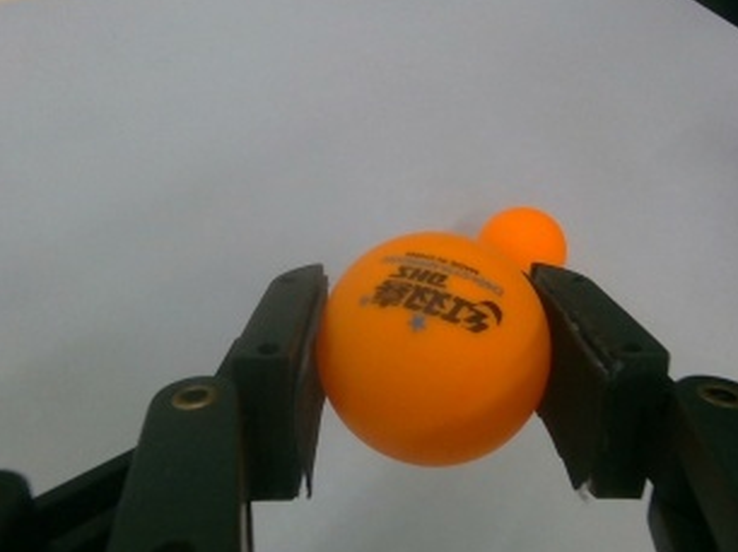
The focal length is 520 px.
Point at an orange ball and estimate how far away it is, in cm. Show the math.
Position in the image: (524, 232)
Edges: (494, 215), (563, 260)
Size in the image = √((563 - 494)² + (260 - 215)²) = 82 px
Actual size ≈ 3.4 cm
Depth = focal length · actual size / size in the image = 520 · 3.4 / 82 = 21.6 cm
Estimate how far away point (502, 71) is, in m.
0.342
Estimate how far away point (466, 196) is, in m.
0.273
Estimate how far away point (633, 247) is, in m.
0.277
